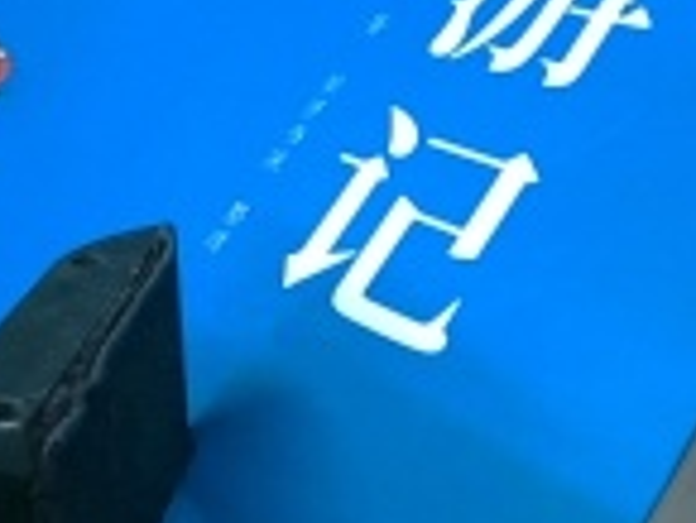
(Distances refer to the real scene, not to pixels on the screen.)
Between the spot at column 98, row 175 and the spot at column 132, row 223, the distance is 1.2 cm.
From the camera's viewpoint, the closer of the spot at column 132, row 376 and the spot at column 415, row 93 is the spot at column 132, row 376.
Seen from the camera, the spot at column 189, row 237 lies at a depth of 10.6 cm.
